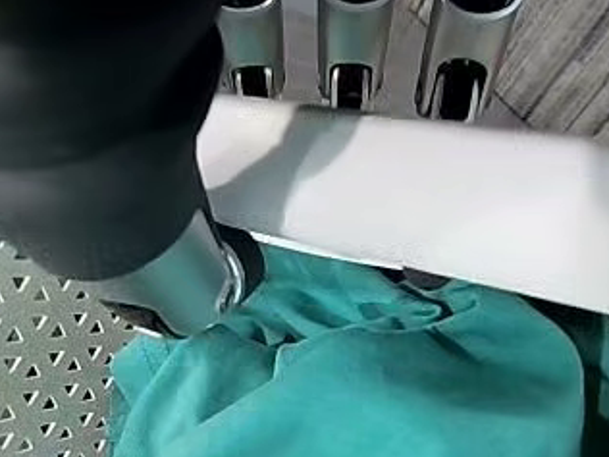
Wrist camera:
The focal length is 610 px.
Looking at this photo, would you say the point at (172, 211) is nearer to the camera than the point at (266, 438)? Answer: Yes.
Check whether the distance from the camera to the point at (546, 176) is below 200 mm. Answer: Yes.
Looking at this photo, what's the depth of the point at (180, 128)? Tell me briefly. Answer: 71 mm, roughly.
